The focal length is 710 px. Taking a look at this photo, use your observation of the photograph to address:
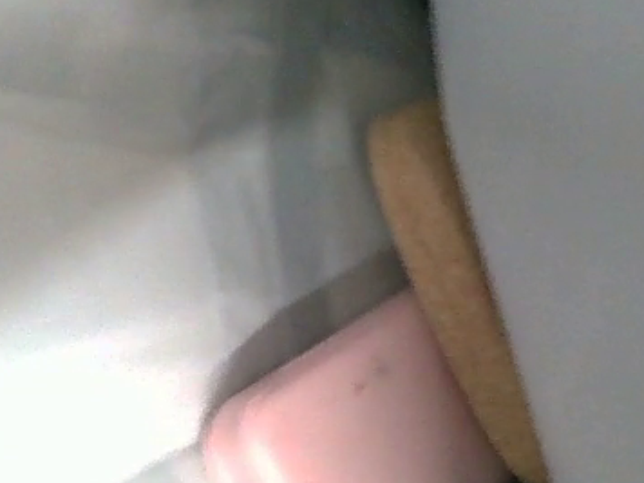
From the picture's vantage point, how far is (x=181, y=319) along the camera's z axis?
0.736 feet

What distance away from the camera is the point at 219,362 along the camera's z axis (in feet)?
0.751

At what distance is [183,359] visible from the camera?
8.79 inches

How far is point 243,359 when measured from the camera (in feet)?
0.765

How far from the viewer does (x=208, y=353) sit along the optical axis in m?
0.228
